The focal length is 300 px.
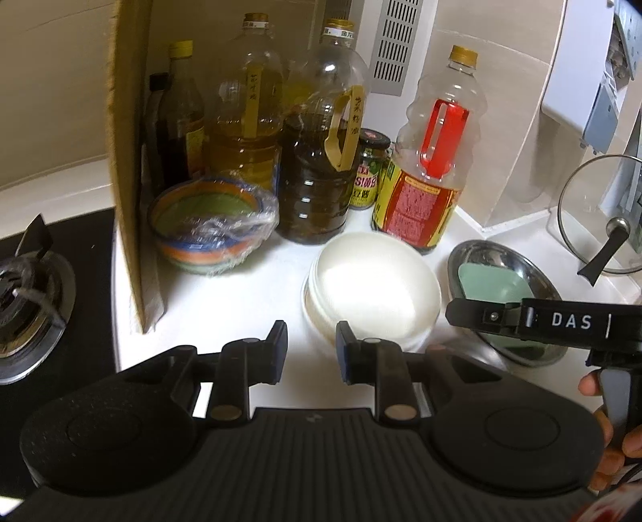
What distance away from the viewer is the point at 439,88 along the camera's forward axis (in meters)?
0.292

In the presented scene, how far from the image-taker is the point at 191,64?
320mm

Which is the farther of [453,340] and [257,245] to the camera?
[257,245]

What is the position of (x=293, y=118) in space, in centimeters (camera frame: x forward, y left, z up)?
(31.9, 2.3, 15.5)

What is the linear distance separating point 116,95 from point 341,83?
0.230 metres

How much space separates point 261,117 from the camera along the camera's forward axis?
0.371 metres

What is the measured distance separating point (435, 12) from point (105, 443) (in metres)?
0.615

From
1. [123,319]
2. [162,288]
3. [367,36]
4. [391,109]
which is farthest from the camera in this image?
[391,109]

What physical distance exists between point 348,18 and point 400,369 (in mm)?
489

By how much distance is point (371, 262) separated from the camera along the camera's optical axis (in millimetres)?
297

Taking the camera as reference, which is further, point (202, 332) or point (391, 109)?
point (391, 109)

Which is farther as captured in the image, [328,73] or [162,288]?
[162,288]

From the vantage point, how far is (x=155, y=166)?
394 mm

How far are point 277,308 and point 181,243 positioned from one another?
0.126 metres

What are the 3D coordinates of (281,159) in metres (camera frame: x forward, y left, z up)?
(0.348, 0.038, 0.113)

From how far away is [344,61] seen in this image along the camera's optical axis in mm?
281

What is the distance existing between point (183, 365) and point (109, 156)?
148mm

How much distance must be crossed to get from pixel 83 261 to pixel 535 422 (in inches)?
17.80

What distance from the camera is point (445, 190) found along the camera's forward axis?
13.75 inches

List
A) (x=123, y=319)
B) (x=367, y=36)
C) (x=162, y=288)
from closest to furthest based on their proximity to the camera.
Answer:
1. (x=123, y=319)
2. (x=162, y=288)
3. (x=367, y=36)

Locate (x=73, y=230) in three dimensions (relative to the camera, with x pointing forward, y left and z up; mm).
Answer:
(352, 370, 35)

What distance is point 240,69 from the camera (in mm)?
330

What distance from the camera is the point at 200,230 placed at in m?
0.283
